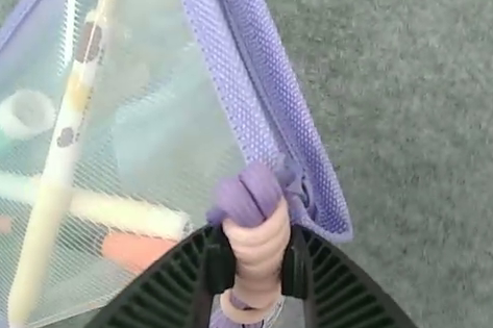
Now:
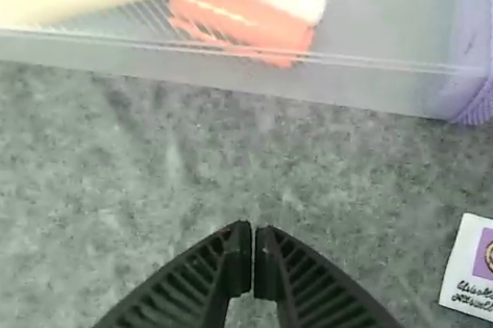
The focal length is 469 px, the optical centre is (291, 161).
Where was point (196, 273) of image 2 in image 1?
on the gripper
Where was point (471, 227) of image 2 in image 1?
out of view
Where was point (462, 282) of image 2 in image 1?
out of view
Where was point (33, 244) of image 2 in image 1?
out of view
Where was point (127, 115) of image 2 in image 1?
out of view
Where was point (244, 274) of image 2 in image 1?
on the gripper
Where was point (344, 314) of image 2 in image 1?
on the gripper
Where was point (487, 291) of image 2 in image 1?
out of view
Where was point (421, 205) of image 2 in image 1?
out of view
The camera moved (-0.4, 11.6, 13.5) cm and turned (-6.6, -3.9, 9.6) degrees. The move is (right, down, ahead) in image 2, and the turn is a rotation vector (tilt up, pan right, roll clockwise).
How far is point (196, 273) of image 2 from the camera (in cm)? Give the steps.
In image 1: it moves with the camera, so can't triangulate
Depth ≈ 10.8 cm
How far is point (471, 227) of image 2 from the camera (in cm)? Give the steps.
In image 1: out of view, so can't triangulate
Depth ≈ 13.8 cm
